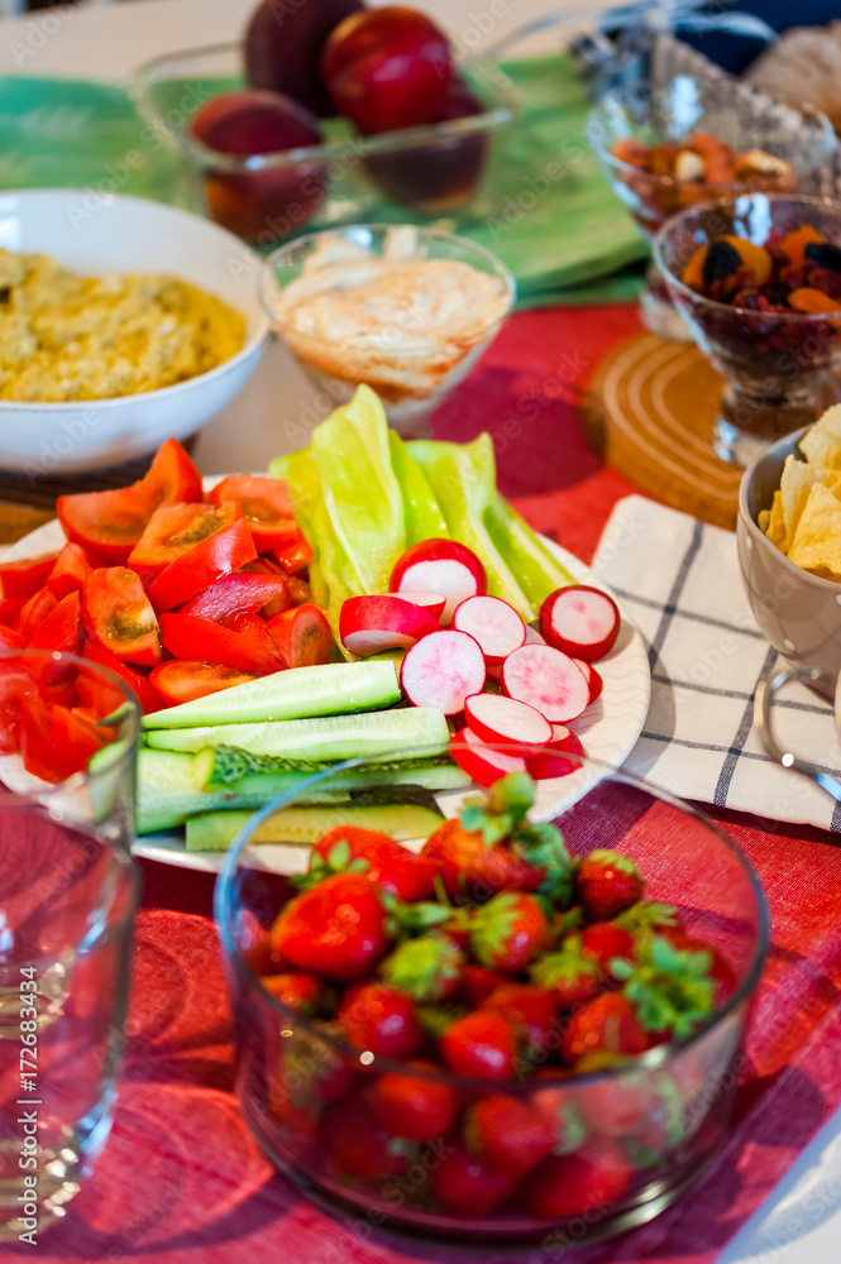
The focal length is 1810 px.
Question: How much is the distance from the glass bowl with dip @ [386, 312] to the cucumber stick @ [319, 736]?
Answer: Around 28.4 centimeters.

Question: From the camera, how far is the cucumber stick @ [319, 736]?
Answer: Around 67.3 centimeters.

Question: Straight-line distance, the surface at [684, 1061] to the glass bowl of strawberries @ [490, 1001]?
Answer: Around 6.0 centimeters.

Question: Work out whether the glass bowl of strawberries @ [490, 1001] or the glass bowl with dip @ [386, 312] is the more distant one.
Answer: The glass bowl with dip.

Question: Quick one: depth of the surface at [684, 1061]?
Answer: Around 52.8 centimeters.

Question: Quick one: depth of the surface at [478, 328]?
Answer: Around 87.4 centimeters.

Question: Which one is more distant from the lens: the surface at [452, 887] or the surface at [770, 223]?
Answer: The surface at [770, 223].

